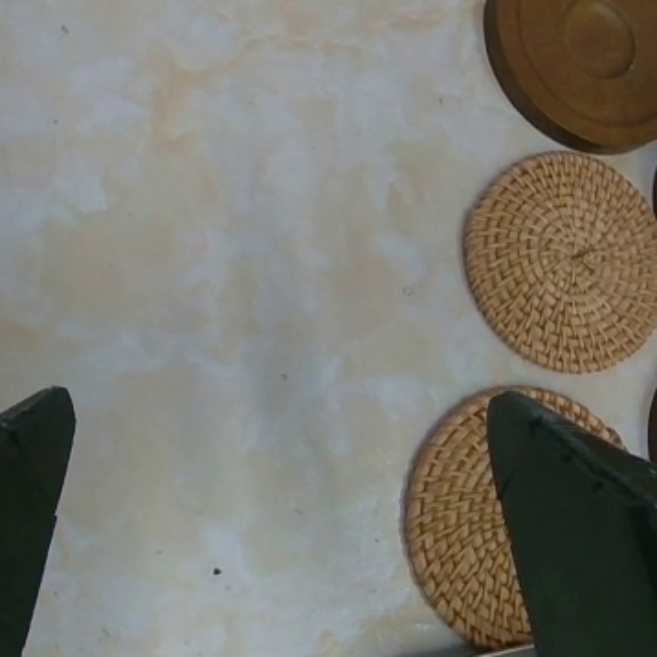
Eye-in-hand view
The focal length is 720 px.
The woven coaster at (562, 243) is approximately 10 centimeters in width.
